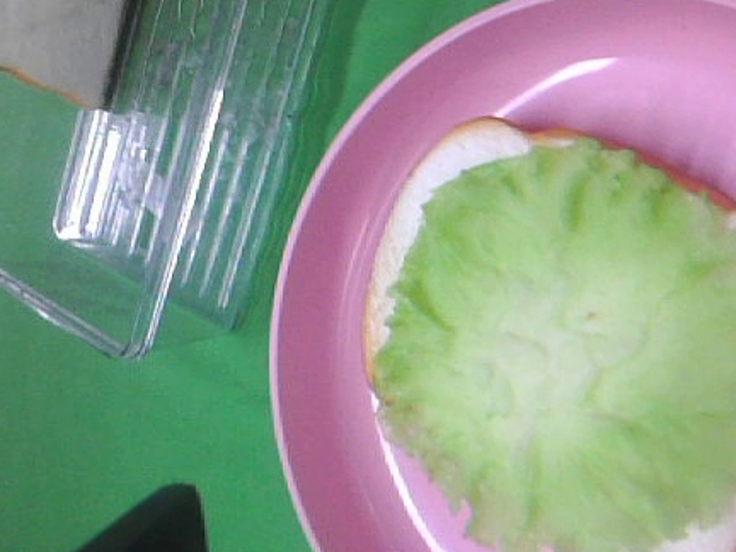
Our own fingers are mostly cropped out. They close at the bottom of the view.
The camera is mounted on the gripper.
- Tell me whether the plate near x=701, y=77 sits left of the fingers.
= nope
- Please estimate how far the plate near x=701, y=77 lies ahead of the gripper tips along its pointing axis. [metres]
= 0.130
